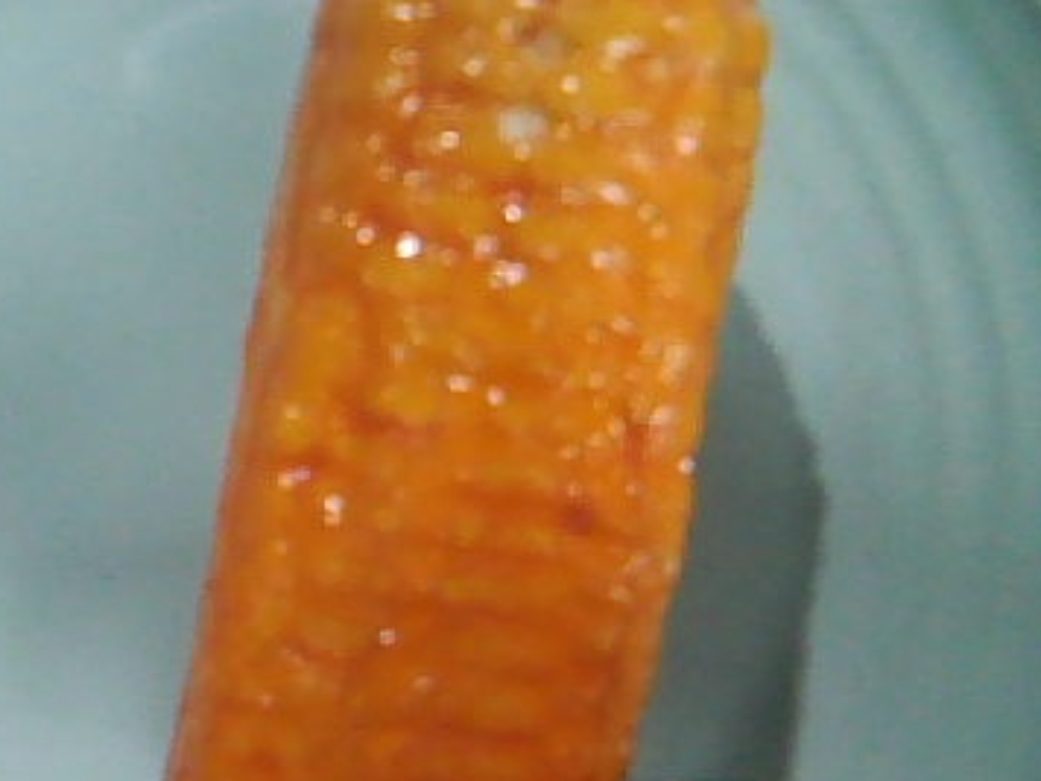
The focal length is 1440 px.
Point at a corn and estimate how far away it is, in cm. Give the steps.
Location: (504, 232)
Opposite edges: (221, 507), (672, 590)
Size in the image = √((672 − 221)² + (590 − 507)²) = 459 px
Real size ≈ 3.4 cm
Depth = focal length × real size / size in the image = 1440 × 3.4 / 459 = 10.7 cm
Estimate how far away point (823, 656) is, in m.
0.159
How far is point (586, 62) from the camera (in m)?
0.100
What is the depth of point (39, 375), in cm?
18.3
